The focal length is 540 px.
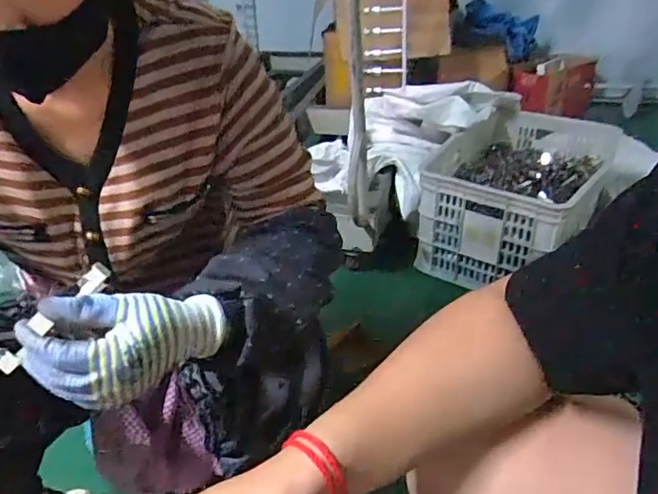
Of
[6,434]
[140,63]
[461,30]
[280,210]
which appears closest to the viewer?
[140,63]

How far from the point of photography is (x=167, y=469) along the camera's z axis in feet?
2.278

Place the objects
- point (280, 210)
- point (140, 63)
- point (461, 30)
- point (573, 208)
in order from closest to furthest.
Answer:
point (140, 63), point (280, 210), point (573, 208), point (461, 30)

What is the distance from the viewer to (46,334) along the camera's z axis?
1.322 ft

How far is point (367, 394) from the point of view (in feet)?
1.220

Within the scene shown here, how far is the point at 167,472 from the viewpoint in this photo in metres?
0.695

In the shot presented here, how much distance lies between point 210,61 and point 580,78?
1.623 meters

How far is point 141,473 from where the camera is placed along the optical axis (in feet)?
2.250

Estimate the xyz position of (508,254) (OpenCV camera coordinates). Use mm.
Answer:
(390, 15, 1166)

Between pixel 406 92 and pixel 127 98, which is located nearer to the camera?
pixel 127 98

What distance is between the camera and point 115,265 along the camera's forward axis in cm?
59.9

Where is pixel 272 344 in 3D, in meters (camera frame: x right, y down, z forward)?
(-0.054, 0.093, 0.511)

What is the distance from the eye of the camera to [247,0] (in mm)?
2235

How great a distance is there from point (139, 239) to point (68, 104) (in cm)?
15.4

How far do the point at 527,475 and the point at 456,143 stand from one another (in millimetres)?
978

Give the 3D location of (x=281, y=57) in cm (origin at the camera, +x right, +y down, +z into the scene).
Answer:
(-20.7, -83.4, 236.9)

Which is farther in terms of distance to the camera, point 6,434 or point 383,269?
point 383,269

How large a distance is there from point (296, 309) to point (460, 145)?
3.127 ft

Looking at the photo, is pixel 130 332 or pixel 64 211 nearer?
pixel 130 332

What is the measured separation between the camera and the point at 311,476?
329 mm

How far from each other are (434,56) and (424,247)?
2.574 feet

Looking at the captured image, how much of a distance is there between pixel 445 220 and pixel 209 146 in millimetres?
765

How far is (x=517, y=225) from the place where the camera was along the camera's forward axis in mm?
1119
